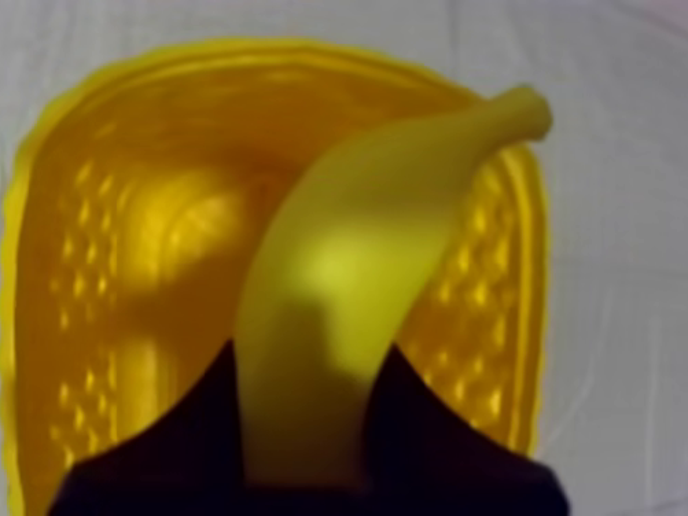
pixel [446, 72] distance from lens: 11.3 inches
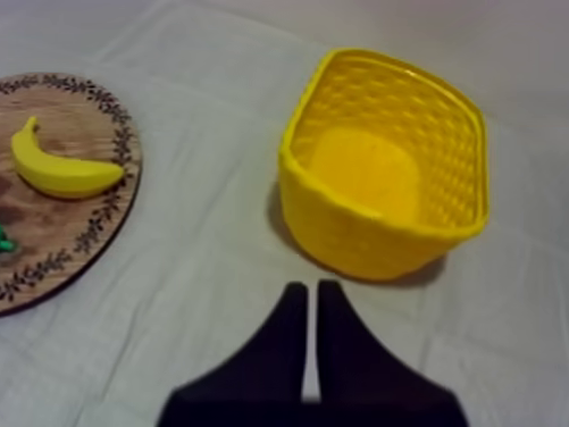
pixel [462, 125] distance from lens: 17.1 inches
